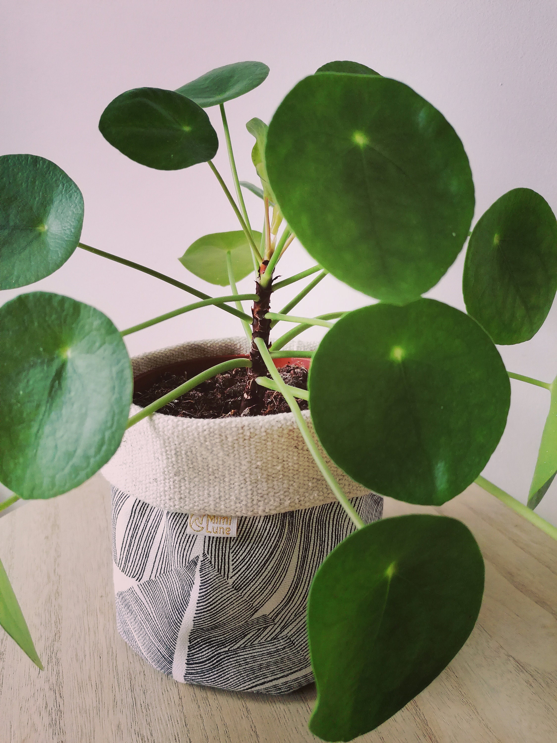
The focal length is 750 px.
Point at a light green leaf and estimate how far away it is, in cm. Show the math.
Pixel: (370, 181)
Endpoints: (305, 79), (437, 281)
Size in the image = √((437 - 305)² + (281 - 79)²) = 241 px
Physical size ≈ 8.9 cm
Depth = focal length × physical size / size in the image = 750 × 8.9 / 241 = 27.7 cm
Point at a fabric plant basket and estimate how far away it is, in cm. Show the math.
Pixel: (222, 537)
Endpoints: (201, 341), (237, 689)
Size in the image = √((237 - 201)² + (689 - 341)²) = 350 px
Physical size ≈ 17.2 cm
Depth = focal length × physical size / size in the image = 750 × 17.2 / 350 = 36.9 cm
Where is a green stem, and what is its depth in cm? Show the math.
Pixel: (308, 436)
Endpoints: (256, 338), (359, 528)
Size in the image = √((359 - 256)² + (528 - 338)²) = 216 px
Physical size ≈ 9.0 cm
Depth = focal length × physical size / size in the image = 750 × 9.0 / 216 = 31.2 cm
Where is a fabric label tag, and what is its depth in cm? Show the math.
Pixel: (212, 525)
Endpoints: (188, 524), (237, 526)
Size in the image = √((237 - 188)² + (526 - 524)²) = 49 px
Physical size ≈ 2.3 cm
Depth = focal length × physical size / size in the image = 750 × 2.3 / 49 = 35.2 cm
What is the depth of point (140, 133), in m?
0.332
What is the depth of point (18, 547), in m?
0.520
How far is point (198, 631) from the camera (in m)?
0.382
